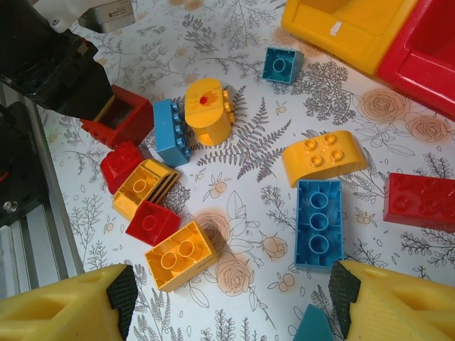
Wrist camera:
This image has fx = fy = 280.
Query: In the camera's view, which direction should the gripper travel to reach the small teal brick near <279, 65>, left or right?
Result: right
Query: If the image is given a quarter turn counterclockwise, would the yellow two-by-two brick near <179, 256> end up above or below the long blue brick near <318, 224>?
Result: below
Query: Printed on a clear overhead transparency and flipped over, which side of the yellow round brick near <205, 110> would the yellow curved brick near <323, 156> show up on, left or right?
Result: left
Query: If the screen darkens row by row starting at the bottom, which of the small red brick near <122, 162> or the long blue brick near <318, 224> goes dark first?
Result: the long blue brick
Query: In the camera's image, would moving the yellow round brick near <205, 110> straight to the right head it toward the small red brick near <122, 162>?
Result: no
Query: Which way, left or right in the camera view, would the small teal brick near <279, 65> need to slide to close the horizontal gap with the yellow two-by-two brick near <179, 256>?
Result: left
